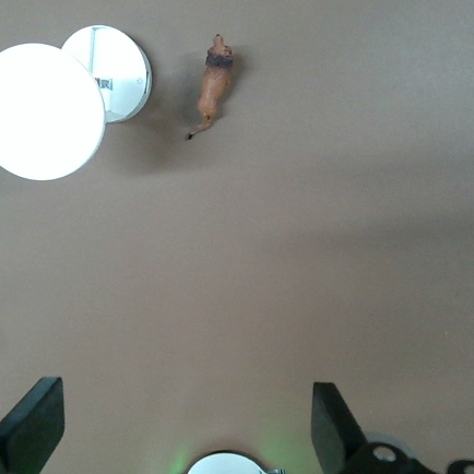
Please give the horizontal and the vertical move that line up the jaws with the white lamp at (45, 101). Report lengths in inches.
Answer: left by 5.5, then up by 6.8
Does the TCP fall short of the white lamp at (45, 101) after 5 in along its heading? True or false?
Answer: True.
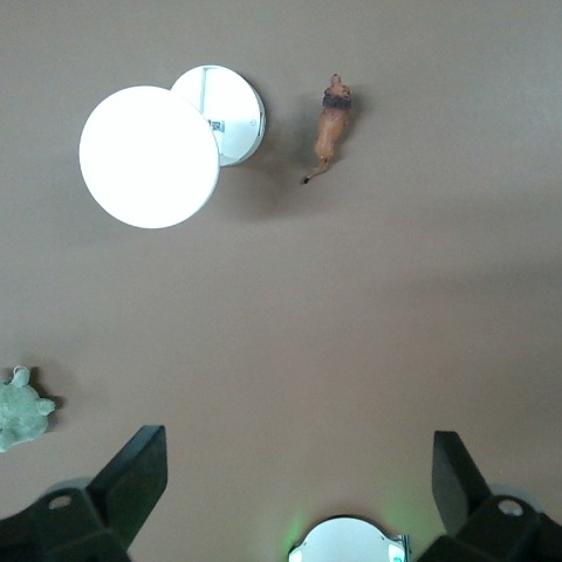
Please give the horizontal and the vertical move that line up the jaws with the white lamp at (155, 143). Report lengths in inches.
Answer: left by 5.4, then up by 6.4
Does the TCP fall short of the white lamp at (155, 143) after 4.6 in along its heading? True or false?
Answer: True.
